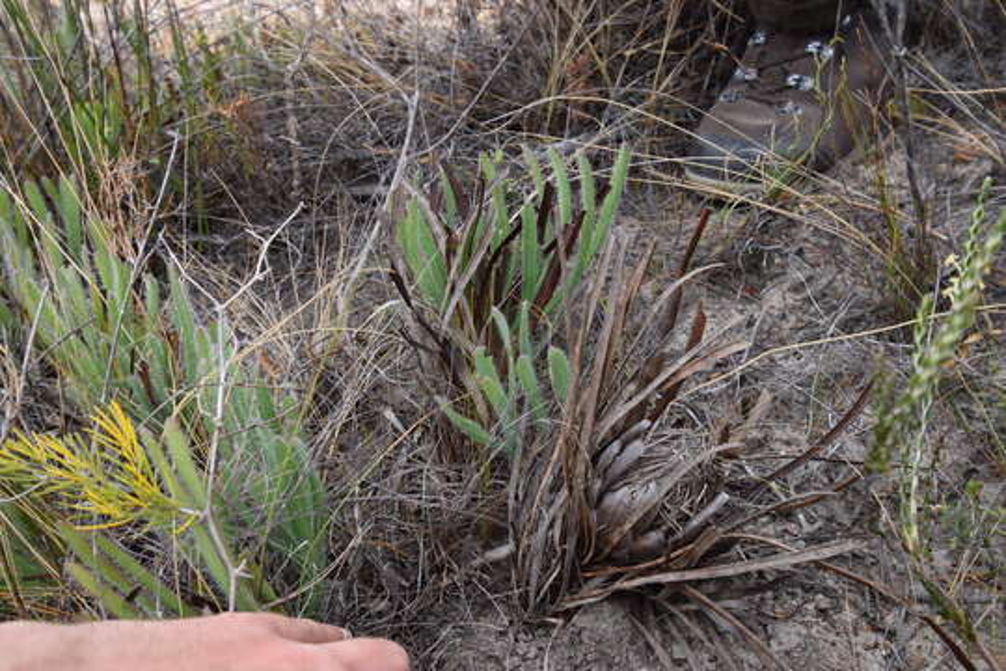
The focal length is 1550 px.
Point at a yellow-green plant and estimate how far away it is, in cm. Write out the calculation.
Position in the image: (923, 396)
Edge pixels: (941, 612), (986, 183)
Size in pixels = sqrt((986 - 941)^2 + (612 - 183)^2) = 431 px
True size ≈ 23.1 cm
Depth = focal length * true size / size in pixels = 1550 * 23.1 / 431 = 83.1 cm
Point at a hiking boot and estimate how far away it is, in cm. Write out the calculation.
Position in the image: (792, 105)
Edge pixels: (690, 179), (882, 38)
Size in pixels = sqrt((882 - 690)^2 + (179 - 38)^2) = 238 px
True size ≈ 20.0 cm
Depth = focal length * true size / size in pixels = 1550 * 20.0 / 238 = 130.3 cm
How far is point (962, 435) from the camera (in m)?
1.039
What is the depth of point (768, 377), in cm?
108.5
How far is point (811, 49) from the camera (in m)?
1.331
